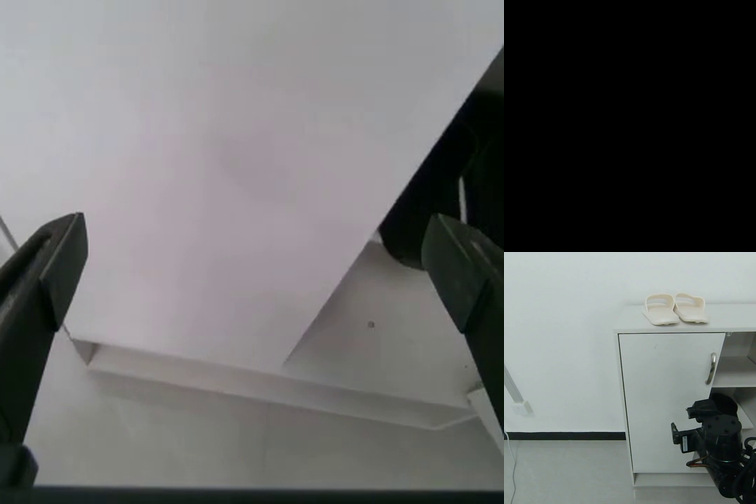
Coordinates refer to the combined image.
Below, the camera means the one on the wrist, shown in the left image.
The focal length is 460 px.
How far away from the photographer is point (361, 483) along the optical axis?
63.0cm

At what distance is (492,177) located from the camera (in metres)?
0.420

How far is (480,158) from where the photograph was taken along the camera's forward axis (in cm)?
42.5

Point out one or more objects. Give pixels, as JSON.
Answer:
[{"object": "closed cabinet door", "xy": [246, 169]}]

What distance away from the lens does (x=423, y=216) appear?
1.327ft

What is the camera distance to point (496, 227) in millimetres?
403

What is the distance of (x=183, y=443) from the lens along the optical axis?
62.4 centimetres
